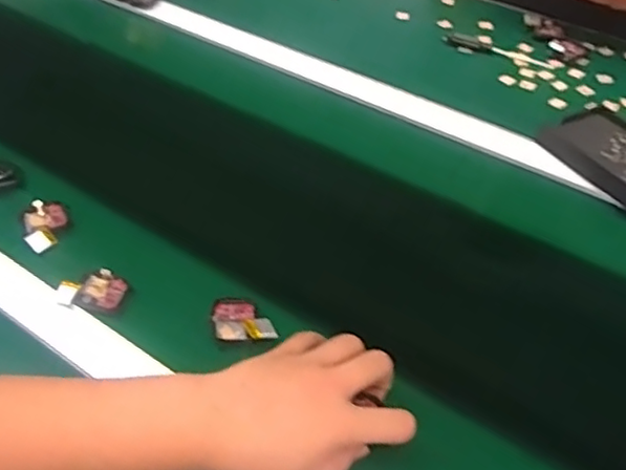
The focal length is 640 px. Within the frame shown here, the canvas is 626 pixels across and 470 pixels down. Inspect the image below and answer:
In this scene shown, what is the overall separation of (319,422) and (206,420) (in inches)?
2.78

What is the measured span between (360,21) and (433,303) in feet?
1.68

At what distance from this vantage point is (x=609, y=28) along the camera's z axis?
40.70 inches

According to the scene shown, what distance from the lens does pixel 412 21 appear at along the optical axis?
0.90m

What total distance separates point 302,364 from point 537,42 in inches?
24.66

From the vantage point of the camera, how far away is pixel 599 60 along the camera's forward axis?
2.778 feet

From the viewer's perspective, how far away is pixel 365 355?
0.44m

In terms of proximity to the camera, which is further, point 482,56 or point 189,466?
point 482,56

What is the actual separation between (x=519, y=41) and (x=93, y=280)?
63.9 centimetres

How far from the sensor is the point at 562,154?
68.5 centimetres

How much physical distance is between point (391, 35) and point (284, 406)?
0.63 metres

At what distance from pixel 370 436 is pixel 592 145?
1.429 feet

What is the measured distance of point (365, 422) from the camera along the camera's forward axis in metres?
0.41

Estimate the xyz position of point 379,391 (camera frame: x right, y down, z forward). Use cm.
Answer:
(4.5, 11.2, 46.2)

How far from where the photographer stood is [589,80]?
2.673ft

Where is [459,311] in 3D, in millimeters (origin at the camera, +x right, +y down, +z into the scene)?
(244, 130, 1123)

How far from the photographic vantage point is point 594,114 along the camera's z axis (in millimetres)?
735

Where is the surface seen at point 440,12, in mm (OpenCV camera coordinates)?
(173, -310, 914)

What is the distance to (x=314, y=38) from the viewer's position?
0.84 meters
